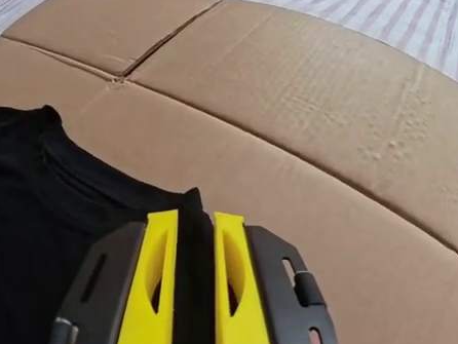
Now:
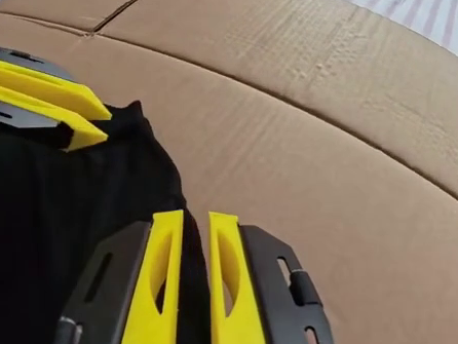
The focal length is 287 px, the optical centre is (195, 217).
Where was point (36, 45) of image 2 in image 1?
[55, 87]
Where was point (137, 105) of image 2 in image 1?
[195, 192]
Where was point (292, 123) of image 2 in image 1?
[369, 221]
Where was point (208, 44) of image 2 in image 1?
[265, 107]
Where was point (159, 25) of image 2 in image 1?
[203, 75]
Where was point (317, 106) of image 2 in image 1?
[393, 197]
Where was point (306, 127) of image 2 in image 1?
[383, 226]
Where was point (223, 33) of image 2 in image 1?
[280, 92]
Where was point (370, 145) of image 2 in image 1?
[444, 244]
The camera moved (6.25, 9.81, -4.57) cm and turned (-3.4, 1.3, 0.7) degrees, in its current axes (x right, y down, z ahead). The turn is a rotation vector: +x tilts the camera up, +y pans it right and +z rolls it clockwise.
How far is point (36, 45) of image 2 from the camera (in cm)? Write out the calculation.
Match in image 1: (55, 87)
Lens distortion: too large to triangulate
Estimated depth: about 48.3 cm
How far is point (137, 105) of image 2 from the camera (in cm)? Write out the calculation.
Match in image 1: (195, 192)
Lens distortion: too large to triangulate
Estimated depth: about 34.0 cm
